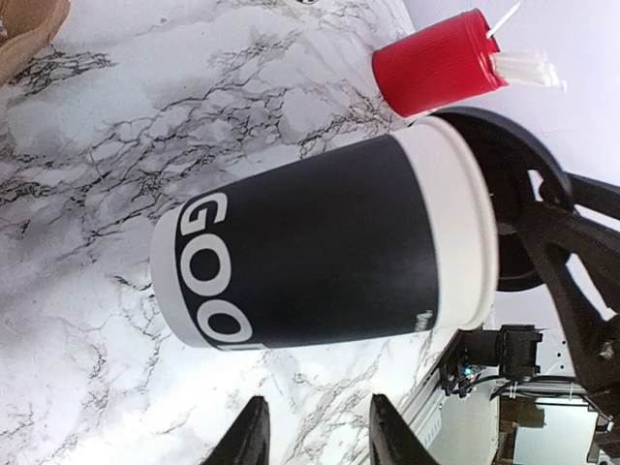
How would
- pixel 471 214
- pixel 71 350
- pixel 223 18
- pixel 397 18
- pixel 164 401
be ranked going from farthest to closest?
pixel 397 18
pixel 223 18
pixel 164 401
pixel 71 350
pixel 471 214

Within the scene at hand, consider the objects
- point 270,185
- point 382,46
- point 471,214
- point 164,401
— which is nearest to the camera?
point 471,214

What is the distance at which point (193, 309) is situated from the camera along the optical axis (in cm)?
10.2

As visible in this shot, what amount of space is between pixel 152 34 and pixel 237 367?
0.790 feet

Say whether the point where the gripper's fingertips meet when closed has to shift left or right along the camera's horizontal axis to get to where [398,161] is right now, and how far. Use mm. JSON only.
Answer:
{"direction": "right", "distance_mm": 23}

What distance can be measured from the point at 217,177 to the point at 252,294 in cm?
13.8

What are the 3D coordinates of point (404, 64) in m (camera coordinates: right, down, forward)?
(0.108, -0.214, 0.353)

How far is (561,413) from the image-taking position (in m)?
1.91

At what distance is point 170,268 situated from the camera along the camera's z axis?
0.10 meters

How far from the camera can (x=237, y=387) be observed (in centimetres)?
20.5

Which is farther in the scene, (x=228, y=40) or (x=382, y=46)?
(x=382, y=46)

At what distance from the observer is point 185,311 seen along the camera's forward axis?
0.10 metres

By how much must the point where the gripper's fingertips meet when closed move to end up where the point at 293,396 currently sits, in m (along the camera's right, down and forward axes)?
(-0.019, 0.071, 0.144)

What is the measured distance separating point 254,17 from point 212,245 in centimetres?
25.2

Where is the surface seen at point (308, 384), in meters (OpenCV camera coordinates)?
(-0.006, 0.118, 0.250)

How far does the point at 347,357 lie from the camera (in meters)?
0.29

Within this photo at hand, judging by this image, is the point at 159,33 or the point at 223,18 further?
the point at 223,18

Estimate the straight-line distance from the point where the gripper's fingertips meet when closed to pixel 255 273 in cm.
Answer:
4.7

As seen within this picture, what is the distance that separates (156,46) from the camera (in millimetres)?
182

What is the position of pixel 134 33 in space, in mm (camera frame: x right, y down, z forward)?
(-125, -141, 170)

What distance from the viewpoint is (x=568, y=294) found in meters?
0.10

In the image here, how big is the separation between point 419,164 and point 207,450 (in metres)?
0.21

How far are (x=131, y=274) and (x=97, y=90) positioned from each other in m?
0.11

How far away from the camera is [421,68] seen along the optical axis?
34.1 cm

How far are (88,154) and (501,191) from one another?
20.7 cm

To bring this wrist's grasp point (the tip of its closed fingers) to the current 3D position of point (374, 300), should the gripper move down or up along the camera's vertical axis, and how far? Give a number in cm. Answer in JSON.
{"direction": "up", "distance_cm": 3.5}

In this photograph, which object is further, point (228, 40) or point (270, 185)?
point (228, 40)
